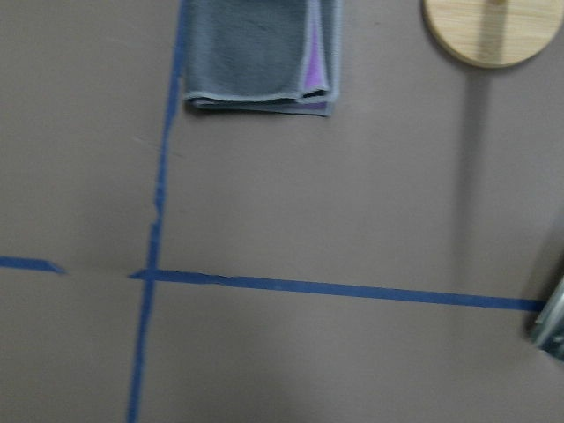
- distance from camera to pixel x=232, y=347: 36 cm
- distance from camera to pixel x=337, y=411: 36 cm
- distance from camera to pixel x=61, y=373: 35 cm
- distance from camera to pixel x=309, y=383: 36 cm
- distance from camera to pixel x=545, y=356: 37 cm
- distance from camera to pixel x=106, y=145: 36 cm
